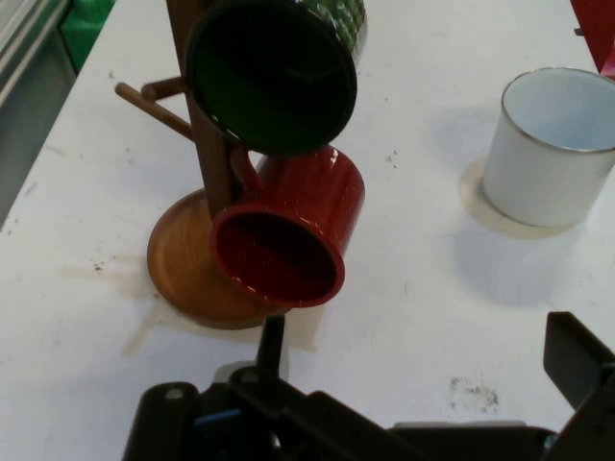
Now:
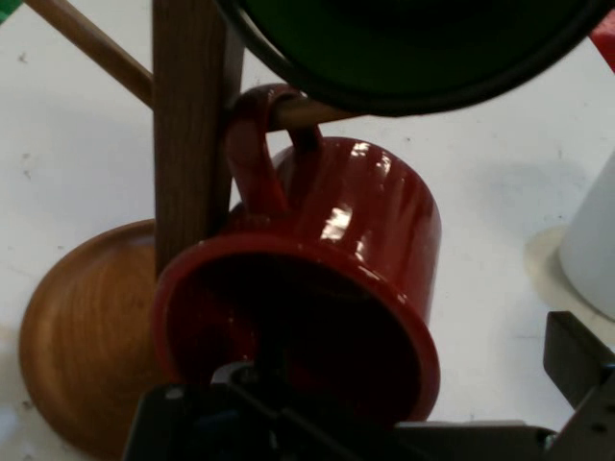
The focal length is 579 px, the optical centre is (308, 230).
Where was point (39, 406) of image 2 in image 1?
[164, 296]
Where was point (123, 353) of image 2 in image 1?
[202, 265]
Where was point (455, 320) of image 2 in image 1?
[404, 229]
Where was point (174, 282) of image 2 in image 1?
[217, 227]
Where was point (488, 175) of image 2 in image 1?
[444, 121]
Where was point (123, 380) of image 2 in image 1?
[204, 279]
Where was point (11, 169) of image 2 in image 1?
[121, 160]
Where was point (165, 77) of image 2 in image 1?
[198, 133]
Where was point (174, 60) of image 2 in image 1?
[201, 126]
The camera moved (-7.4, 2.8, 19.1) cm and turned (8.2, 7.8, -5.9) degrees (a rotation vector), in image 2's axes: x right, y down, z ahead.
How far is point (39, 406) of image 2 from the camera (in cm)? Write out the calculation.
Same point in image 1: (164, 296)
Lens distortion: small
Without the rotation = (164, 296) rotated by (-8.2, -7.8, 5.9) degrees = (61, 366)
Shift in y = 366 − 406 = -40 px
Pixels from centre = 366 − 230 = 136 px
Depth = (focal length × move down − pixels from centre × move ahead) ÷ shift = (579 × 2.8 − 136 × 19.1) ÷ (-40) = (1621.2 − 2597.6) ÷ (-40) = -976.4 ÷ (-40) = 24.4 cm
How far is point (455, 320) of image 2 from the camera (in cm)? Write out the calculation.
Same point in image 1: (404, 229)
Lens distortion: small
Without the rotation = (404, 229) rotated by (-8.2, -7.8, 5.9) degrees = (320, 318)
Shift in x = 320 − 455 = -135 px
Pixels from centre = 320 − 308 = 12 px
Depth = (focal length × move right − pixels from centre × move ahead) ÷ shift = (579 × (-7.4) − 12 × 19.1) ÷ (-135) = (-4284.6 − 229.2) ÷ (-135) = -4513.8 ÷ (-135) = 33.4 cm
